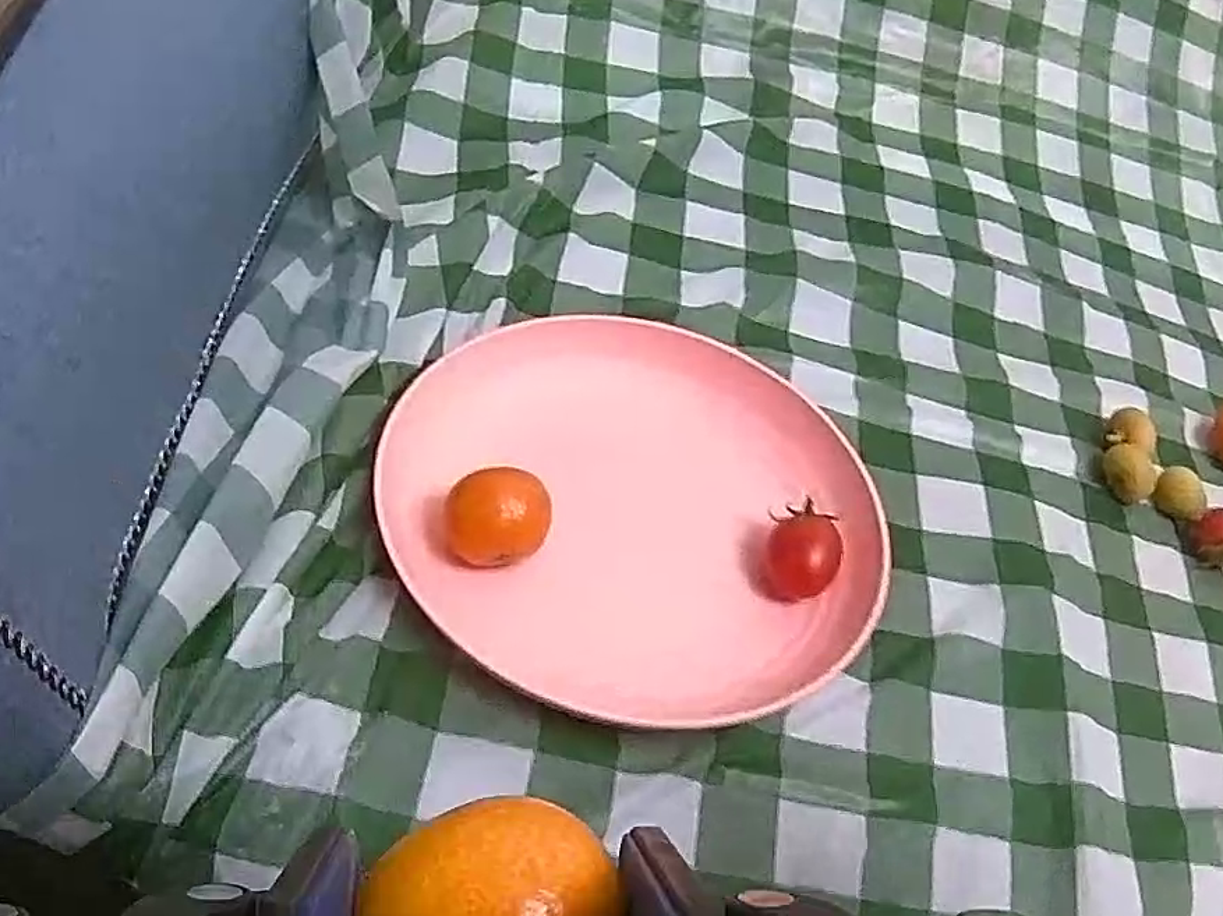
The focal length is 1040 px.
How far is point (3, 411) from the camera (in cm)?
25.2
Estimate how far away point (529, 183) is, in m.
0.492
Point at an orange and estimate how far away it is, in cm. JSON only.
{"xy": [491, 911], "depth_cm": 12.1}
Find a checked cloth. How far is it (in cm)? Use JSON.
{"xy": [940, 84], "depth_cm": 60.0}
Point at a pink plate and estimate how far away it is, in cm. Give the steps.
Position in the image: (635, 672)
Endpoints: (372, 474), (890, 572)
Apparent size = sqrt((890 - 372)^2 + (572 - 474)^2) = 527 px
Physical size: about 19.7 cm
Distance from the camera = focal length * physical size / apparent size = 1040 * 19.7 / 527 = 38.9 cm
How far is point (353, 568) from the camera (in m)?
0.363
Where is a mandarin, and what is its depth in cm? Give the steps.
Position in the image: (498, 517)
Endpoints: (441, 517), (551, 517)
Apparent size = 551 - 441 = 110 px
Physical size: about 3.9 cm
Distance from the camera = focal length * physical size / apparent size = 1040 * 3.9 / 110 = 36.9 cm
